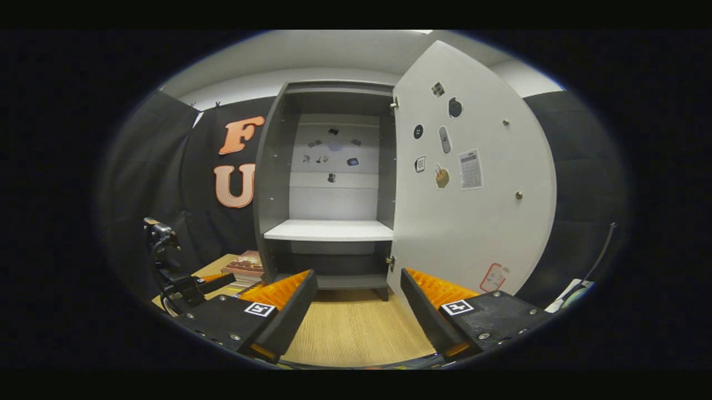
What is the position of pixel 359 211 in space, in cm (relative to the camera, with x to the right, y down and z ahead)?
(1.0, 3.9, 81.3)

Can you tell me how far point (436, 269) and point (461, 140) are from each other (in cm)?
24.8

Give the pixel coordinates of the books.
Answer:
[245,265]

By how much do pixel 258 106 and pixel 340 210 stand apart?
1.01 meters

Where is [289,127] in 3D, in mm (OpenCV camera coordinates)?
(-278, -361, 624)

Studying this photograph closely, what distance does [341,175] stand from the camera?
31.36 inches

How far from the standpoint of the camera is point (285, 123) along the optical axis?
55.9 centimetres

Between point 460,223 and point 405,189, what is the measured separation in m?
0.23

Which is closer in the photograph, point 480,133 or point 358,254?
point 480,133

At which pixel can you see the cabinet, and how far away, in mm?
(331, 230), 572 mm

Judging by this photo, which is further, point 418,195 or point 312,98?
point 312,98

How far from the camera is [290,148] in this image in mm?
701

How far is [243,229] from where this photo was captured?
936 mm

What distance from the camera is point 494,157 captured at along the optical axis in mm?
153

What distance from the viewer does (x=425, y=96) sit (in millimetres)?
296

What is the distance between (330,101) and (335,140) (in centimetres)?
22.7

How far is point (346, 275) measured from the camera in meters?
0.65

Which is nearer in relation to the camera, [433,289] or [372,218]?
[433,289]

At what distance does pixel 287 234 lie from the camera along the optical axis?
1.612 ft
